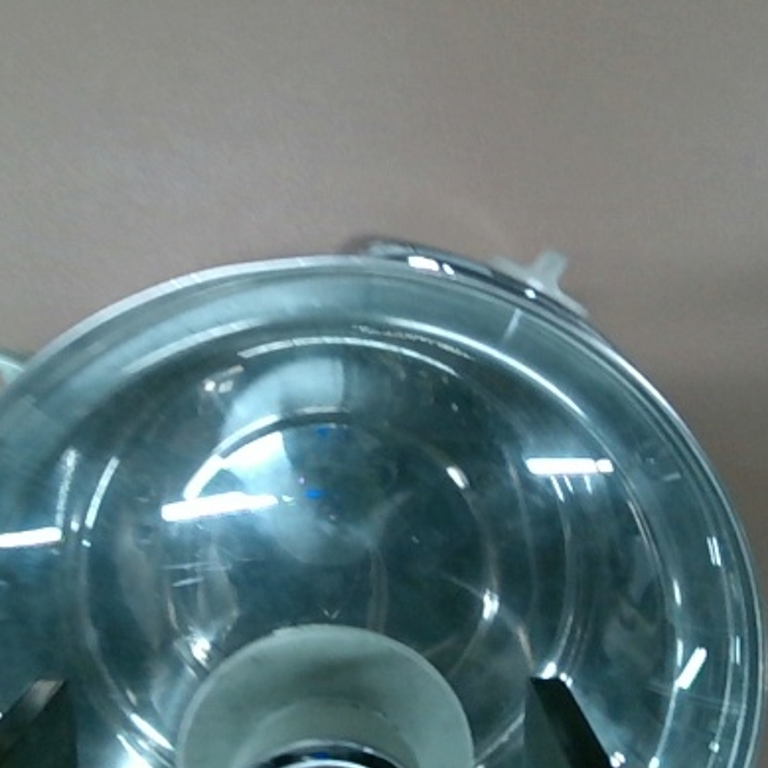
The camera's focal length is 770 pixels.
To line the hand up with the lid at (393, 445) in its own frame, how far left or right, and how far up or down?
2.6 cm right, then 3.9 cm up
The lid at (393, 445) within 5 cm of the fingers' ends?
No
